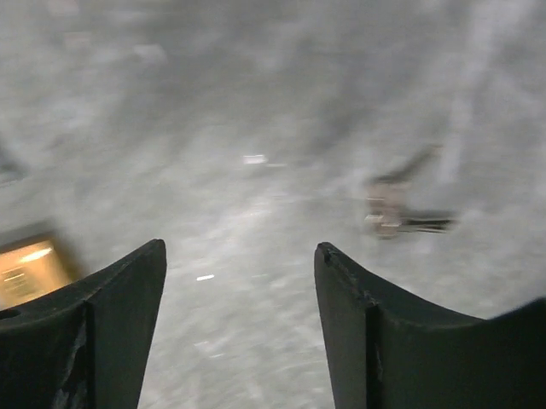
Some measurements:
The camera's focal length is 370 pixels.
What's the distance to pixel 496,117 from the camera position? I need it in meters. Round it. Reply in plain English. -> The distance between the lens and pixel 496,117 is 0.18 meters.
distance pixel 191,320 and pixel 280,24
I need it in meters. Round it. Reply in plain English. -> The Euclidean distance from pixel 191,320 to pixel 280,24 measures 0.18 meters.
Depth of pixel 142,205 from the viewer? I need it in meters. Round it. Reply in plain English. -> Pixel 142,205 lies at roughly 0.19 meters from the camera.
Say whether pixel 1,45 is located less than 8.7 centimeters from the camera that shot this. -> no
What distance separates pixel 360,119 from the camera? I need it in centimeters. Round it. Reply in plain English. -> The camera is separated from pixel 360,119 by 18 centimeters.
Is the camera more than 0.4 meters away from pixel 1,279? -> no
